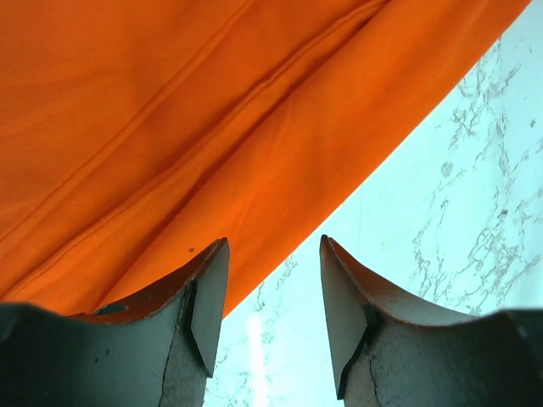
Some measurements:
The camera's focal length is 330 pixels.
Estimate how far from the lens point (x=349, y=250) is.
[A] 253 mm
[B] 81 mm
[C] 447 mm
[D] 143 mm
[A] 253 mm

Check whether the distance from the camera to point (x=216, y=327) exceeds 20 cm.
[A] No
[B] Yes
[A] No

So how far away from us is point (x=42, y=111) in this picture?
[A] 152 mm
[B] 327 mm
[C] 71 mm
[A] 152 mm

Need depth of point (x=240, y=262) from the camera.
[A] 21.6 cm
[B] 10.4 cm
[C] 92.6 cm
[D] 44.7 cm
[A] 21.6 cm

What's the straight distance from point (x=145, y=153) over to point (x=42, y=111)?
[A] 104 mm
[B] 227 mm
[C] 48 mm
[C] 48 mm

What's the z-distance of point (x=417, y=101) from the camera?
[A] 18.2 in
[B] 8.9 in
[B] 8.9 in

